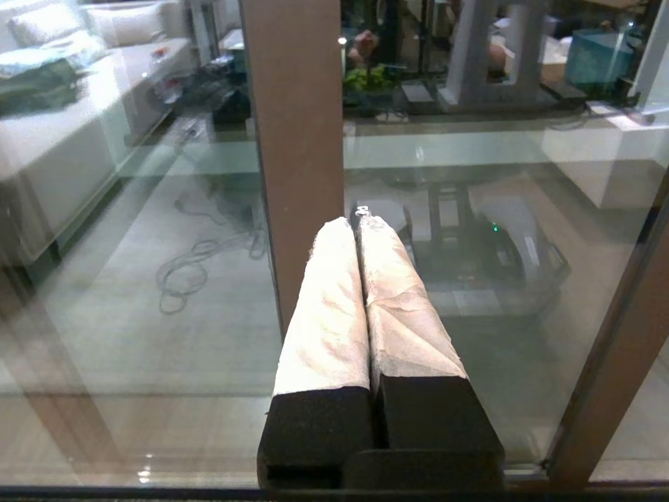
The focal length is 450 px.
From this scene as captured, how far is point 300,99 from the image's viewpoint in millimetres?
426

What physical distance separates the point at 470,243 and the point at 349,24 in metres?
0.32

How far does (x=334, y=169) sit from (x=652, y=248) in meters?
0.43

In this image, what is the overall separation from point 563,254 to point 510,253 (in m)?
0.07

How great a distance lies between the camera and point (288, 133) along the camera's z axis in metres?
0.45

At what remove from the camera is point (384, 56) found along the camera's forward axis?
0.44 meters

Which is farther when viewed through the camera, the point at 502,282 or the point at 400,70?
the point at 502,282

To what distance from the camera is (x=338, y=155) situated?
462 millimetres

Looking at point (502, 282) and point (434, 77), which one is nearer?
point (434, 77)

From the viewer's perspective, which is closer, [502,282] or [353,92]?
[353,92]

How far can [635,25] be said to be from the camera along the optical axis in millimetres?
442

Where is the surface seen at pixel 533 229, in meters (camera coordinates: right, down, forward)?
(0.253, -0.027, 0.590)

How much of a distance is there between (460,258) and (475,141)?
0.17 m

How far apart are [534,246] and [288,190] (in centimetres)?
34.1

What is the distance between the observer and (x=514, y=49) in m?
0.45

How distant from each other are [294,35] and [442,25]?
145mm

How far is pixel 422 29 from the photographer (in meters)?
0.43

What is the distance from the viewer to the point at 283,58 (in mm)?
404

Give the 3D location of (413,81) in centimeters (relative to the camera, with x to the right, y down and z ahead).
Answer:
(7.9, -17.1, 46.3)

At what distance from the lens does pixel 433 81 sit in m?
0.47

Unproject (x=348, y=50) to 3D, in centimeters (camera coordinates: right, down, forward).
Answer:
(1.3, -18.8, 42.8)
